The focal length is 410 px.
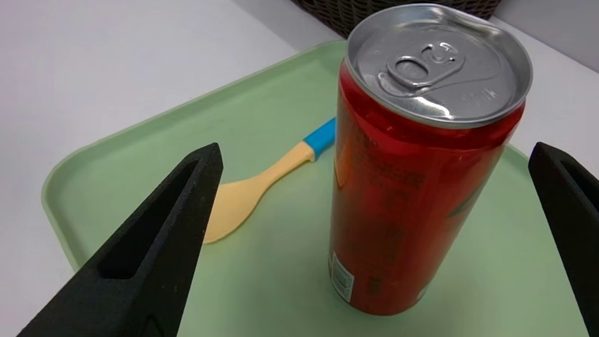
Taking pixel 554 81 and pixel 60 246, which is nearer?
pixel 60 246

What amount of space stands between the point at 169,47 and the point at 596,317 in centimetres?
38.0

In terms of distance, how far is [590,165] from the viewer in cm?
28.6

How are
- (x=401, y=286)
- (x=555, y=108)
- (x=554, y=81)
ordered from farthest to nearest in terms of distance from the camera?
1. (x=554, y=81)
2. (x=555, y=108)
3. (x=401, y=286)

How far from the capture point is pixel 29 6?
428 millimetres

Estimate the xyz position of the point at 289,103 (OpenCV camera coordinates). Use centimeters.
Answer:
(-0.7, -5.2, 32.8)

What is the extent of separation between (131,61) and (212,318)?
24.8 centimetres

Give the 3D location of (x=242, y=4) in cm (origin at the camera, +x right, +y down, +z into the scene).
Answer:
(-5.8, -17.2, 43.1)

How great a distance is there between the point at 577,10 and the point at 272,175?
1.041 ft

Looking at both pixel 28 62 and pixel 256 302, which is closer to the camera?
pixel 256 302

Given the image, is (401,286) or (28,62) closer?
(401,286)

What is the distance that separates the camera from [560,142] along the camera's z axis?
0.302 meters

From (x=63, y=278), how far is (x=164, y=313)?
0.190 meters

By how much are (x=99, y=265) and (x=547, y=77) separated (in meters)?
0.400

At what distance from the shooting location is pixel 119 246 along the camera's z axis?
3.31 inches

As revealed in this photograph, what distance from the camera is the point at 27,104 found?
0.333 m

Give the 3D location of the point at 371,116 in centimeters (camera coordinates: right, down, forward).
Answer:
(2.0, -1.4, 10.9)

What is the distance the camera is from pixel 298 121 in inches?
12.35

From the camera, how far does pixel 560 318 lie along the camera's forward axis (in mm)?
210

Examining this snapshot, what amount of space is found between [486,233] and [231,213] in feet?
0.530

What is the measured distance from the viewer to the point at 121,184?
278 mm

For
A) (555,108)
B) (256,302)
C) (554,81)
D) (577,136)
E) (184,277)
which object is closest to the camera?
(184,277)

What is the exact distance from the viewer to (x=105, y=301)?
0.071 m
